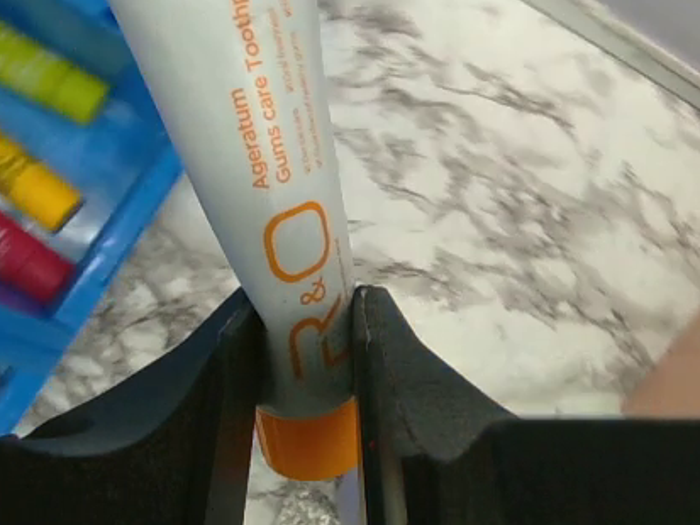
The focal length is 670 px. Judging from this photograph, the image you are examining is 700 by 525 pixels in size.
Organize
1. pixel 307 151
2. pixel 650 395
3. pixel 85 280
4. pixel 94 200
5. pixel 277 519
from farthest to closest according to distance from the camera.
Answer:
pixel 650 395 > pixel 277 519 > pixel 94 200 > pixel 85 280 > pixel 307 151

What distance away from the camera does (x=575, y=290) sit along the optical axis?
0.52 metres

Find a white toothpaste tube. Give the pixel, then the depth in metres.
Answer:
[236,92], 0.106 metres

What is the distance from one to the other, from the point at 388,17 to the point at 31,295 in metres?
0.30

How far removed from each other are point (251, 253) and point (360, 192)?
33.9cm

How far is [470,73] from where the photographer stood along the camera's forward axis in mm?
491

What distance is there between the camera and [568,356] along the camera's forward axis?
0.52 metres

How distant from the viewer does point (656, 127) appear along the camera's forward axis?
55.4 cm

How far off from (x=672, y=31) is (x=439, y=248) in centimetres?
28.7

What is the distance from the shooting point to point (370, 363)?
100 mm

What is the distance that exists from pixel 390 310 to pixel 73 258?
0.31 m

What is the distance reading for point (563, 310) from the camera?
1.686 ft

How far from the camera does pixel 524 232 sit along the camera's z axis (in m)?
0.50

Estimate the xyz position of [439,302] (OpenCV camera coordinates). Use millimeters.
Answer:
(64, 28, 477)

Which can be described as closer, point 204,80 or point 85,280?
point 204,80

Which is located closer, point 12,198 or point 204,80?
point 204,80

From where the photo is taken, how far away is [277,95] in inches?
4.31

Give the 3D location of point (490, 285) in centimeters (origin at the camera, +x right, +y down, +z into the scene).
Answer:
(10.3, 1.6, 49.2)
